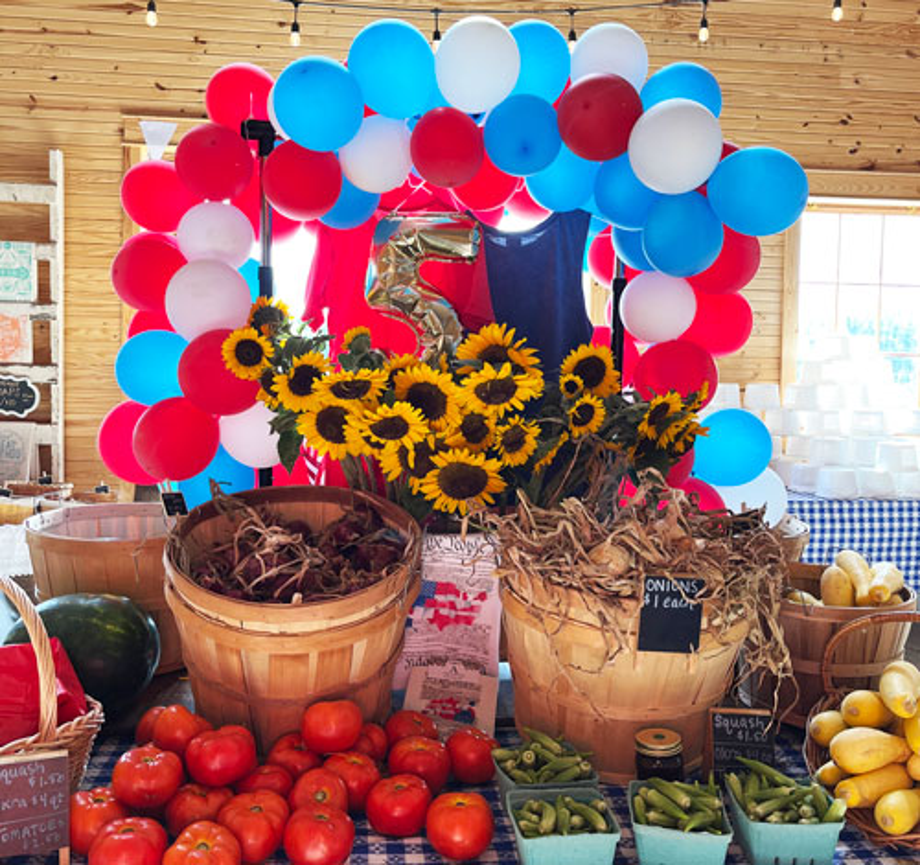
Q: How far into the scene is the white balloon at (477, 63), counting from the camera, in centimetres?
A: Roughly 352.5 cm from the viewpoint.
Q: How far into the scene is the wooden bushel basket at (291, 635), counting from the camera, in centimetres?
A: Roughly 258.6 cm from the viewpoint.
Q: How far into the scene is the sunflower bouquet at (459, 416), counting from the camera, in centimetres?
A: Roughly 279.6 cm from the viewpoint.
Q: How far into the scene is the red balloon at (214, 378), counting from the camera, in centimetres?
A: Roughly 324.9 cm from the viewpoint.
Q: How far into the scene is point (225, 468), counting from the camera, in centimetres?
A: Roughly 379.7 cm from the viewpoint.
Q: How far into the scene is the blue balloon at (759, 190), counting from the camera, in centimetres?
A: Roughly 332.8 cm from the viewpoint.
